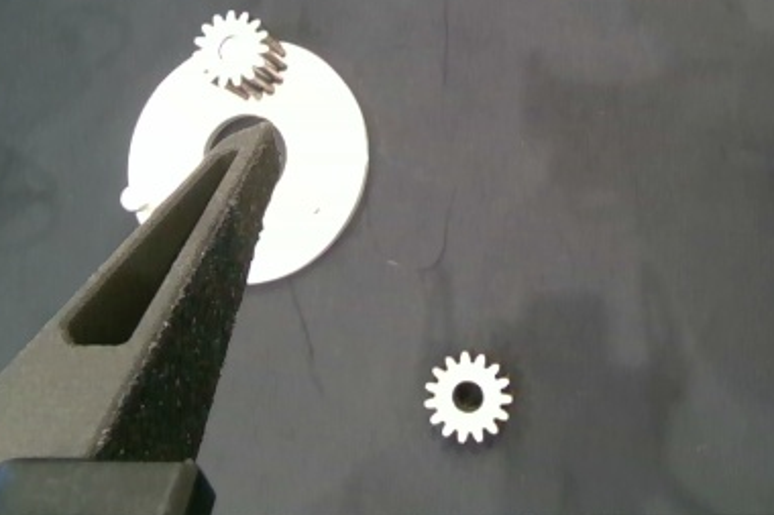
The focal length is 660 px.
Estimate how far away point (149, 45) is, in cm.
39.5
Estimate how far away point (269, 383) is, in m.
0.352
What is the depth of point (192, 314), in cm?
8.6
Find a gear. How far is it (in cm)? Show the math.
Location: (469, 387)
Edge pixels: (463, 443), (473, 360)
Size in the image = √((473 - 463)² + (443 - 360)²) = 84 px
Actual size ≈ 3.9 cm
Distance from the camera = focal length × actual size / size in the image = 660 × 3.9 / 84 = 30.6 cm
